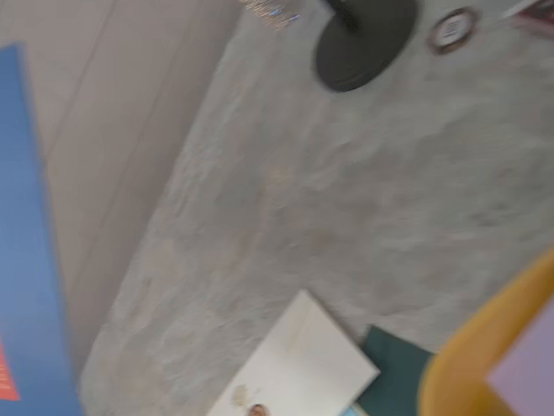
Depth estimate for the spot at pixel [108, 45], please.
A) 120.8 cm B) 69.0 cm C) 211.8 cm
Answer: B
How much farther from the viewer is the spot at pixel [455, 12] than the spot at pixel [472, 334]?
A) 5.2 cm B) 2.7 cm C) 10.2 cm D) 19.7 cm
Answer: D
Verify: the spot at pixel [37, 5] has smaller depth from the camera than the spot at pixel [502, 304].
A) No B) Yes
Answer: A
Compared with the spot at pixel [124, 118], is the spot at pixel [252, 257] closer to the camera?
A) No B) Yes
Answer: B
